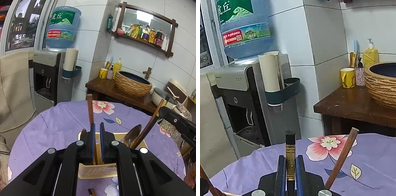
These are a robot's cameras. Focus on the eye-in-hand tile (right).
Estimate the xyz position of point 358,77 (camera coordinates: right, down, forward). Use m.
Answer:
(0.350, -0.127, 0.968)

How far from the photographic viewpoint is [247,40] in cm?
75.7

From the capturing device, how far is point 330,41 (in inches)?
36.46

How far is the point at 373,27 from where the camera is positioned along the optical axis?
3.032ft

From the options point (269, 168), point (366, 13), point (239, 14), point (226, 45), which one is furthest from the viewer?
point (366, 13)

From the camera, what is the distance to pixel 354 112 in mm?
704

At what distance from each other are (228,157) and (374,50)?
1.132 m

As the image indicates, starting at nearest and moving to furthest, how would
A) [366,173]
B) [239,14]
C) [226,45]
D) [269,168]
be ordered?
[366,173]
[269,168]
[239,14]
[226,45]

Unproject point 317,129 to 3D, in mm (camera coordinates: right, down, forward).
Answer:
(112, 176, 973)

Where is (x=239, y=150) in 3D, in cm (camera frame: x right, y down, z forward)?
(-39.0, 34.5, 106.9)

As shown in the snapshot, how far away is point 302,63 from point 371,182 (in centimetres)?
65.3

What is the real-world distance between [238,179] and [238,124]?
62.6 centimetres

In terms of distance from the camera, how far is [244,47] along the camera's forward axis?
2.574ft

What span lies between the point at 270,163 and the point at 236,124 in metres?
0.609

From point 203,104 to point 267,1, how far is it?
2.233ft

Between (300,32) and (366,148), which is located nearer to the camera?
(366,148)

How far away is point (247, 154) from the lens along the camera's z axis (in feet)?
3.281

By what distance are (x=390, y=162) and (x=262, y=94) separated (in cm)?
60.0

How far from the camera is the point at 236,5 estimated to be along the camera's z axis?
687 mm

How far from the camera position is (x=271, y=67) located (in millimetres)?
713

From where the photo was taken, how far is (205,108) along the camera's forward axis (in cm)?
89.8

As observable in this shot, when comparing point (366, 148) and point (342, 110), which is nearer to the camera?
point (366, 148)

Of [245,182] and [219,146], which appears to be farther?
[219,146]
